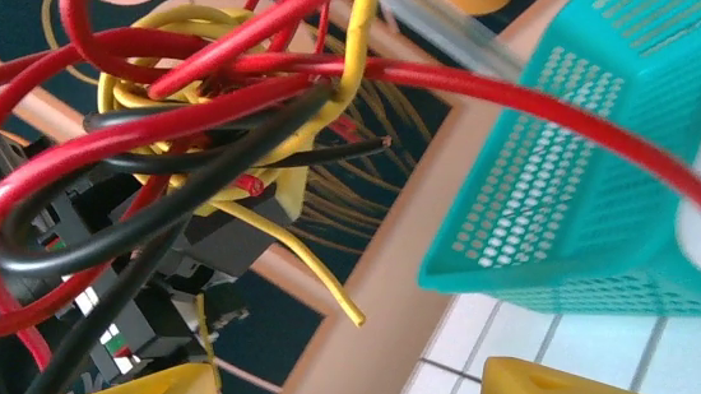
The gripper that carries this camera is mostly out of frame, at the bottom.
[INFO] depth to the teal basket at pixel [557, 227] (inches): 18
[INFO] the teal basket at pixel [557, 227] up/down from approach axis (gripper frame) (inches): 6 down
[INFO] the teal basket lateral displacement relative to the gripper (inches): 8 right
